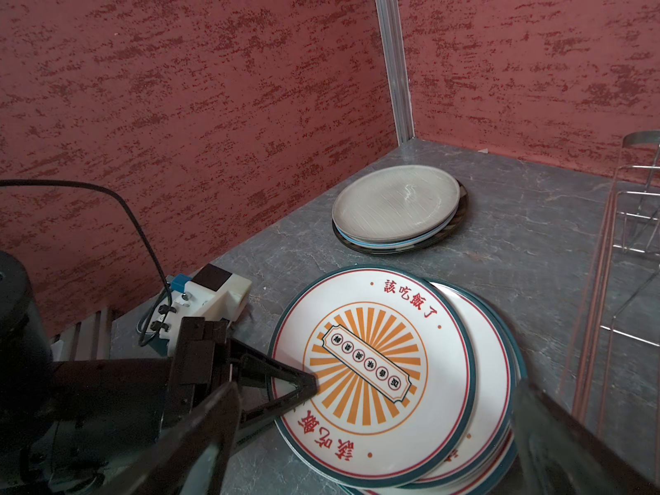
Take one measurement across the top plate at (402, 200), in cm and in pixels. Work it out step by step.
True size ≈ 20.3 cm
Edge pixels: (333, 219), (458, 188)
Apparent size = √((458 − 333)² + (219 − 188)²) = 129 px
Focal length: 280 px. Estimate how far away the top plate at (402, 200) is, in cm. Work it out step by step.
Distance from the camera = focal length × true size / apparent size = 280 × 20.3 / 129 = 44.1 cm
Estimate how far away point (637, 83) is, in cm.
37.6
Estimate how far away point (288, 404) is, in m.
0.210
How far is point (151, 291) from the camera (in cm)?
52.5
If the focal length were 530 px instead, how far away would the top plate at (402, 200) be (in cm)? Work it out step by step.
Distance from the camera = focal length × true size / apparent size = 530 × 20.3 / 129 = 83.4 cm
